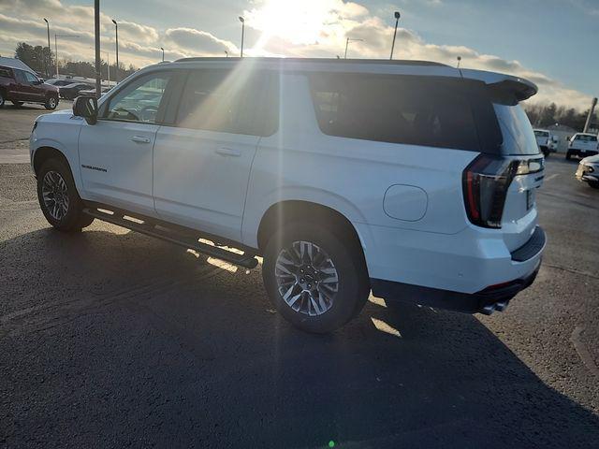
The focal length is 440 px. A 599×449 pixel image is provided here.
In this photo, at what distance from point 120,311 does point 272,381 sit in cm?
147

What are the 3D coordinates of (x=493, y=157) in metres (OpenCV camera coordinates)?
(1.17, -0.40, 2.64)

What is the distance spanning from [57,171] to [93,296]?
213 cm

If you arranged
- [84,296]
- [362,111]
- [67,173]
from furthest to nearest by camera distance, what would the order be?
[67,173] > [84,296] > [362,111]

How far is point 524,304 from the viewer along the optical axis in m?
4.41

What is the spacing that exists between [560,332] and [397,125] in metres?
2.47

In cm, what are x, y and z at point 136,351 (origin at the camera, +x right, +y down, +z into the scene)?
(-112, 87, 301)

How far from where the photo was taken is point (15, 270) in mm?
4031

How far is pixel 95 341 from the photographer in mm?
3061

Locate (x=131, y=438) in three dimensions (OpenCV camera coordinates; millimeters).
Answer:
(-865, 1101, 2254)

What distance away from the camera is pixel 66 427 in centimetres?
228

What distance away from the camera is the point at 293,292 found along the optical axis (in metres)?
3.50

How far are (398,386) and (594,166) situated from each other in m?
13.9

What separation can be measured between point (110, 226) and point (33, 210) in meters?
1.28

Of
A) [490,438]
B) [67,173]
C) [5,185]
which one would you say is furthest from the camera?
[5,185]

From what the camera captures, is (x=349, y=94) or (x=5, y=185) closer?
(x=349, y=94)

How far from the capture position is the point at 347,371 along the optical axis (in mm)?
2998

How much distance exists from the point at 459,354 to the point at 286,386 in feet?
4.68

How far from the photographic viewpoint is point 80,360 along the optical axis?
2.84 m

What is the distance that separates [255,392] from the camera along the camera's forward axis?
270cm

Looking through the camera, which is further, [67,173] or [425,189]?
[67,173]

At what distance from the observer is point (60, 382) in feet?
8.59
